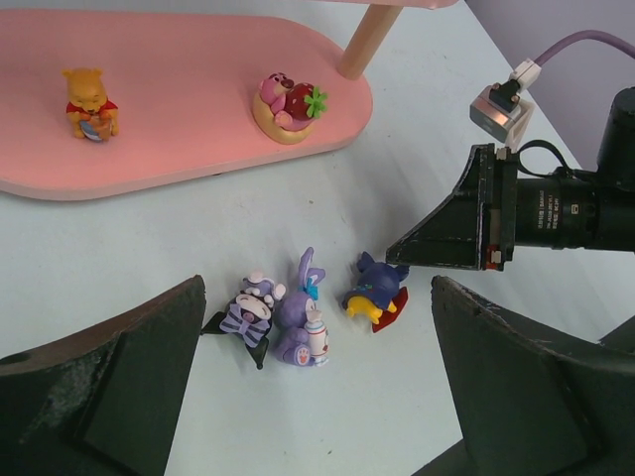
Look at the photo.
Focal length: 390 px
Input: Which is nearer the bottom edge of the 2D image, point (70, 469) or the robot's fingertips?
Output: point (70, 469)
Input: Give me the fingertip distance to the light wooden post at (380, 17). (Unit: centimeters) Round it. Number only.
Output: 34
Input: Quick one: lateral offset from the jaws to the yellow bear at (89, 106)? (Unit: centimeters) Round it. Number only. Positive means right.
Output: -15
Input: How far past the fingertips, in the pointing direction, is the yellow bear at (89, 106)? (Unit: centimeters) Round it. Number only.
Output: 15
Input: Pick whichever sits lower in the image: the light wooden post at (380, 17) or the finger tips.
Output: the finger tips
